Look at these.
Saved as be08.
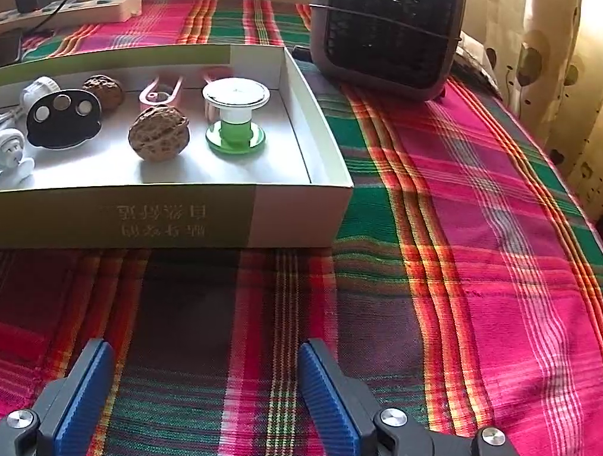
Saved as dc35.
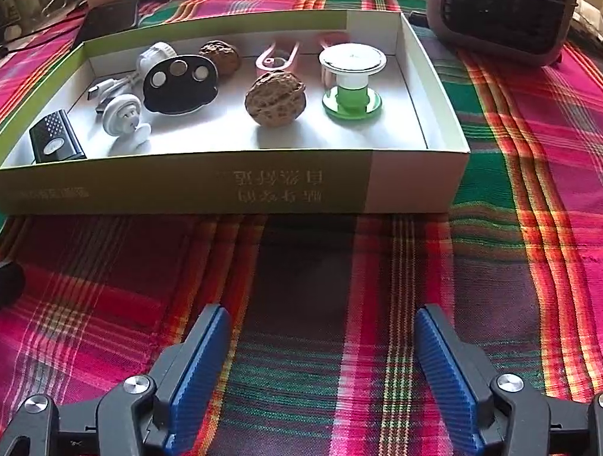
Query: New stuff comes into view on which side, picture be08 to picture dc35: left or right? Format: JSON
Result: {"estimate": "left"}
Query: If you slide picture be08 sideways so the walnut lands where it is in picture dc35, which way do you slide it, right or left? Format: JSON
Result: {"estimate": "right"}
